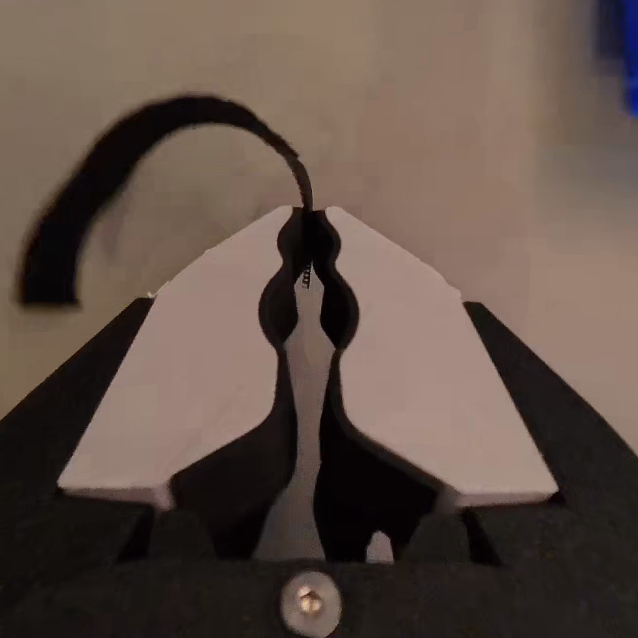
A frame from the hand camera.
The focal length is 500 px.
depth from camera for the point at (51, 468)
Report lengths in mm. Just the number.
67
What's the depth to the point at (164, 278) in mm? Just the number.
184
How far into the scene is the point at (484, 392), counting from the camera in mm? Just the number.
79
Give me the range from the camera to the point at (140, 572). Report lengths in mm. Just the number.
54
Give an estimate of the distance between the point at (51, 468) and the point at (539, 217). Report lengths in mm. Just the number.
188
